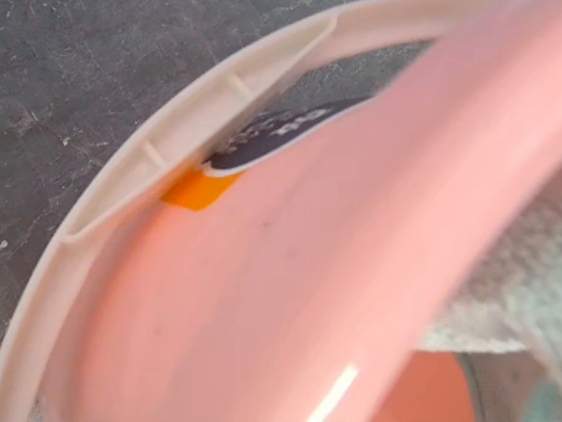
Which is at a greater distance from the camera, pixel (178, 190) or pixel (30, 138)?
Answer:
Pixel (30, 138).
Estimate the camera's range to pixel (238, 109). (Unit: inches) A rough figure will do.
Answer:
4 inches.
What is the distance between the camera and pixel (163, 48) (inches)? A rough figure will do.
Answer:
11 inches.
